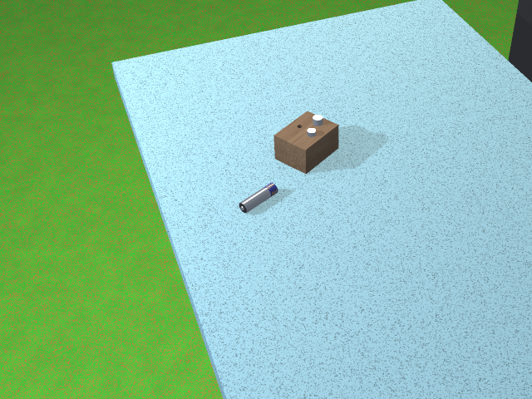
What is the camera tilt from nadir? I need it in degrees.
49 degrees

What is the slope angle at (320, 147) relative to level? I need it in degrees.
90 degrees

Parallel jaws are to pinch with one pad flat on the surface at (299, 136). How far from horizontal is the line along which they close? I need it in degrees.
90 degrees

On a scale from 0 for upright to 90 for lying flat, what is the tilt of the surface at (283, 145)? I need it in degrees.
1 degree

